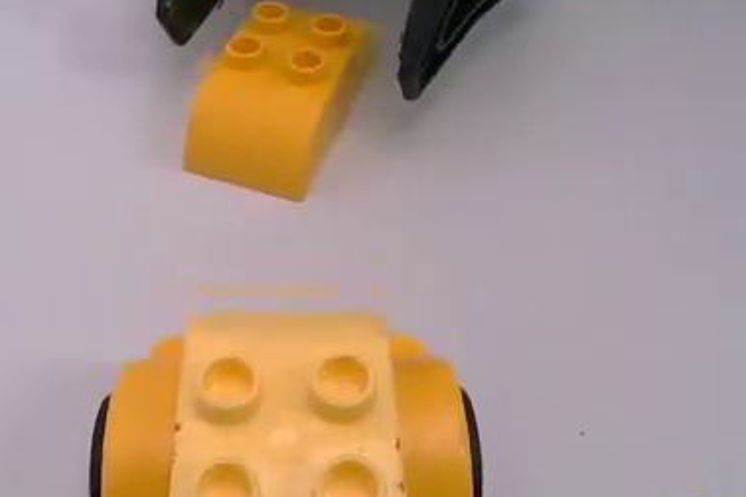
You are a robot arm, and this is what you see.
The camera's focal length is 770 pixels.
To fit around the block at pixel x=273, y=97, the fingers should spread 3.5 centimetres.
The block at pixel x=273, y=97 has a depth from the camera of 18.6 centimetres.
